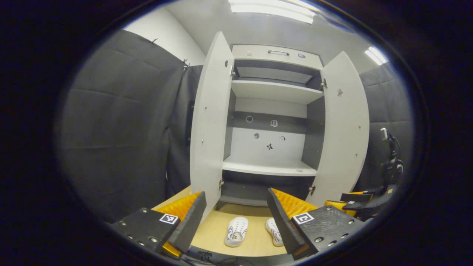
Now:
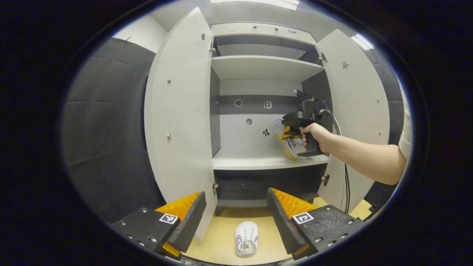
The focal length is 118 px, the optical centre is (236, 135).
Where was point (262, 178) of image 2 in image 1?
[261, 184]
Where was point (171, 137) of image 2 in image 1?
[203, 142]
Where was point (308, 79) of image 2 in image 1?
[312, 103]
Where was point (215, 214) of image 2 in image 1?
[215, 208]
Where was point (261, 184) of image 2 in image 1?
[258, 187]
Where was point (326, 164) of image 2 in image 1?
[314, 177]
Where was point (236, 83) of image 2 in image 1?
[250, 102]
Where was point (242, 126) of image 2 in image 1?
[251, 139]
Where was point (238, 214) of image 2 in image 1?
[234, 210]
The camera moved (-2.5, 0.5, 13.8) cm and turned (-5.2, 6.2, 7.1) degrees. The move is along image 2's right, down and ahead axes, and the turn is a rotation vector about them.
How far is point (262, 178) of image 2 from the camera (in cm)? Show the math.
Same point in image 1: (261, 184)
Lens distortion: too large to triangulate
Depth ≈ 66.9 cm
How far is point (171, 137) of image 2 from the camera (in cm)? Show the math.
Same point in image 1: (203, 142)
Lens distortion: too large to triangulate
Depth ≈ 17.0 cm
